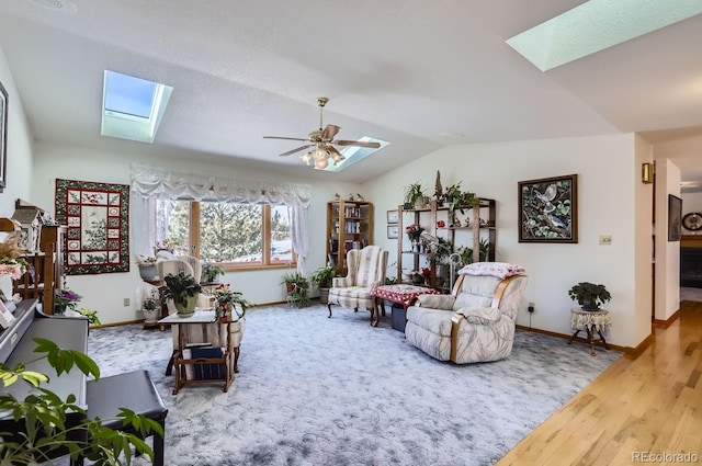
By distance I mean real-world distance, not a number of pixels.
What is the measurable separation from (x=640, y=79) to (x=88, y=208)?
19.2 feet

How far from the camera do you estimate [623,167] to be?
3.83m

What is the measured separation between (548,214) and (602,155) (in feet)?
2.79

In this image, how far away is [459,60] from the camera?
8.36ft

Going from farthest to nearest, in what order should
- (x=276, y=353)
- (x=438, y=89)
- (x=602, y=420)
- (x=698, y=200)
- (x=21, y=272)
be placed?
(x=698, y=200) → (x=276, y=353) → (x=438, y=89) → (x=602, y=420) → (x=21, y=272)

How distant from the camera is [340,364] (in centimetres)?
343

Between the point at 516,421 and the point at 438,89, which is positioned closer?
the point at 516,421

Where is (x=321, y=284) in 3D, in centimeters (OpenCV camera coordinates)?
(-52, 93, 636)

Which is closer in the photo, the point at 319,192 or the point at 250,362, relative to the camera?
the point at 250,362

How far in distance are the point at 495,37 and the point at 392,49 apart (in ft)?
2.21

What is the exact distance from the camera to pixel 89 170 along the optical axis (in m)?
4.56

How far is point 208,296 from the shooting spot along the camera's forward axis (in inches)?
159

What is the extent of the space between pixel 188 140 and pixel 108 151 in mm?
1120

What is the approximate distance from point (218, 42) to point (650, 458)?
3.78m

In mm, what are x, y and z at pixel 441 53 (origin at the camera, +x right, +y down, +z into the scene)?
(630, -1252, 2461)

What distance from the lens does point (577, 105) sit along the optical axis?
318 centimetres

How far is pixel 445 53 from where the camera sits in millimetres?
2455

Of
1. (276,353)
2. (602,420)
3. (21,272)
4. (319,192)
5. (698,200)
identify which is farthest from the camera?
(698,200)

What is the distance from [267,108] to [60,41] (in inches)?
68.7

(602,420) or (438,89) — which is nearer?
(602,420)

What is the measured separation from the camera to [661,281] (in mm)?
4914

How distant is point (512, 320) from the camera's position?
360cm

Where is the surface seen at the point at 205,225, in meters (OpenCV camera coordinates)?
(-2.29, -0.12, 5.57)
